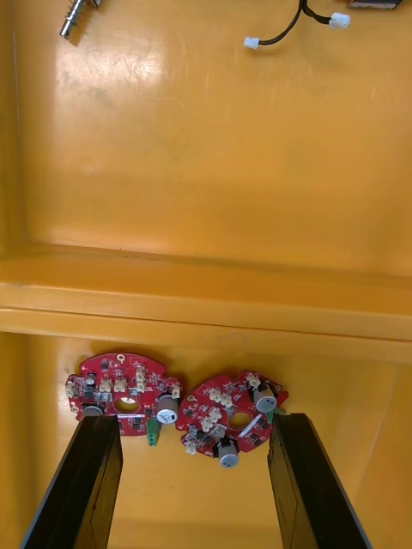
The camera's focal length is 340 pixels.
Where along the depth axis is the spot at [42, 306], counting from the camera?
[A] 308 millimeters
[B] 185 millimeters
[B] 185 millimeters
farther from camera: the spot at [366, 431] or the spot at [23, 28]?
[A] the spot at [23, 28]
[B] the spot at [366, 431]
[B] the spot at [366, 431]
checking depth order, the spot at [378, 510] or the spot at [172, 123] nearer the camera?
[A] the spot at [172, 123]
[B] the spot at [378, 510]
[A] the spot at [172, 123]
